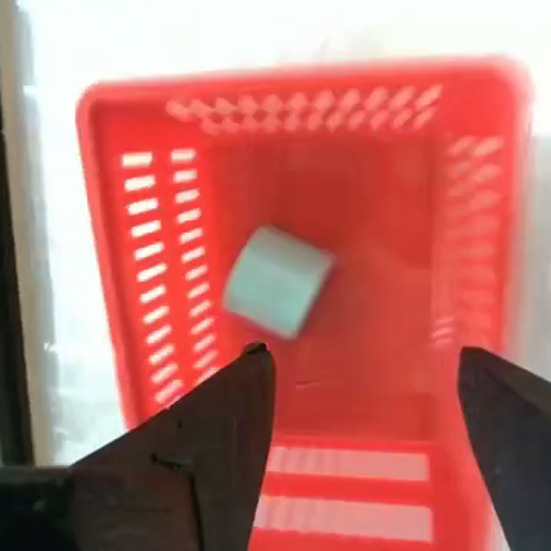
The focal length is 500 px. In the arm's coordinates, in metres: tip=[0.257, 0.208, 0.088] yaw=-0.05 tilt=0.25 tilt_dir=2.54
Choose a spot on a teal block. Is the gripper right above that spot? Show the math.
Teal block: at (277, 280)
Going straight down, the gripper lands at: (397, 285)
Gap right in the picture ≈ -0.041 m
Gap up in the picture ≈ 0.005 m
Picture right, in the arm's axes = (cos(yaw), sin(yaw)) = (cos(-0.05), sin(-0.05)) = (0.999, -0.050)
Picture up, in the arm's axes = (-sin(yaw), cos(yaw)) = (0.050, 0.999)
Move = gap right × picture right + gap up × picture up = -0.041 × (0.999, -0.050) + 0.005 × (0.050, 0.999) = (-0.041, 0.007) m
Target = tip + move = (0.257, 0.208) + (-0.041, 0.007) = (0.216, 0.215) m
Distance to move = √((-0.041)² + 0.007²) = 0.042 m
Lined up (within 0.02 m)? 0.042 ≥ 0.02, so no
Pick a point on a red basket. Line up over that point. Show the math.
Red basket: at (290, 94)
Going straight down, the gripper lands at: (397, 285)
Gap right in the picture ≈ -0.025 m
Gap up in the picture ≈ 0.062 m
Picture right, in the arm's axes = (cos(yaw), sin(yaw)) = (cos(-0.05), sin(-0.05)) = (0.999, -0.050)
Picture up, in the arm's axes = (-sin(yaw), cos(yaw)) = (0.050, 0.999)
Move = gap right × picture right + gap up × picture up = -0.025 × (0.999, -0.050) + 0.062 × (0.050, 0.999) = (-0.022, 0.063) m
Target = tip + move = (0.257, 0.208) + (-0.022, 0.063) = (0.235, 0.271) m
Distance to move = √((-0.022)² + 0.063²) = 0.067 m
Already lined up (within 0.02 m)? 0.067 ≥ 0.02, so no
